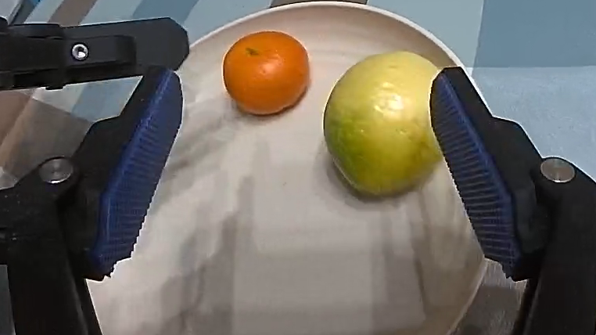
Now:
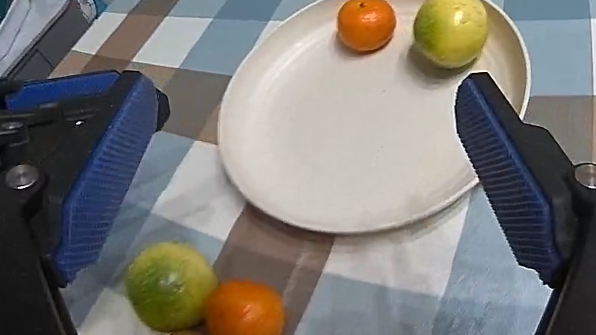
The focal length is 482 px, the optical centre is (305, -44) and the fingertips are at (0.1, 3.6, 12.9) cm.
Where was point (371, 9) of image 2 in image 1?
[271, 52]
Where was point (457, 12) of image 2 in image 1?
[383, 102]
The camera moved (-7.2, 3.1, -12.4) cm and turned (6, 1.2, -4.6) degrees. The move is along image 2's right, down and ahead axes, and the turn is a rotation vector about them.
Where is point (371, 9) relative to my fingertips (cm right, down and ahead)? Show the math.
Same point in image 1: (271, 52)
Lens distortion: small
With the camera's turn undone = (271, 52) rotated by (-6, -1.2, 4.6) degrees = (250, 102)
Parallax in x = 250 - 371 = -121 px
Pixels from centre = 250 - 305 = -55 px
Depth = (focal length * move right - pixels from centre * move ahead) / parallax = (482 * (-7.2) - (-55) * (-12.4)) / (-121) = (-3470.4 - 682) / (-121) = -4152.4 / (-121) = 34.3 cm
Right of the camera = (x - centre x) * depth / focal length = (371 - 305) * 34.3 / 482 = 4.7 cm
Down from the camera = (y - centre y) * depth / focal length = (9 - (-44)) * 34.3 / 482 = 3.8 cm
From the fingertips = (right, down, depth) - fingertips = (4.7, 3.8, 34.3) - (0.1, 3.6, 12.9) = (4.6, 0.2, 21.4) cm
Between the fingers? no
